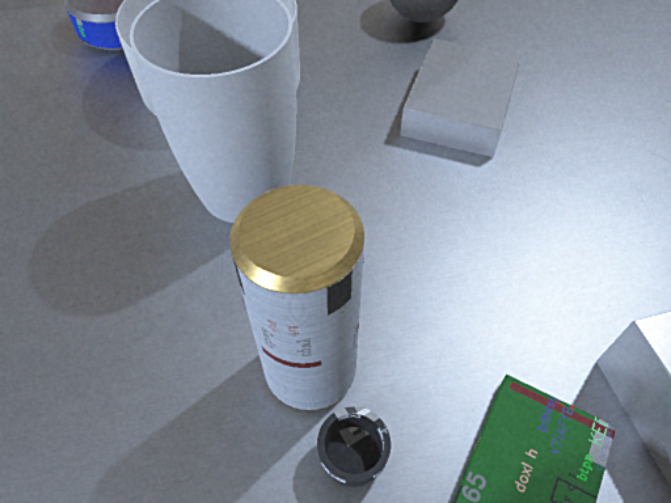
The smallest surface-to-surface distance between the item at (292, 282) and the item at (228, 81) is 7.9 cm.
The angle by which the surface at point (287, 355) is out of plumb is 0 deg.
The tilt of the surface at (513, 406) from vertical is 90 deg.
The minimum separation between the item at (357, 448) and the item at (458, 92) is 22.6 cm.
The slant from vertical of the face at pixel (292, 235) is 90 deg.
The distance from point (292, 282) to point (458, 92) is 28.1 cm.
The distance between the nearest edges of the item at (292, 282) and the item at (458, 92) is 17.9 cm.
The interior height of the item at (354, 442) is 1.8 cm.
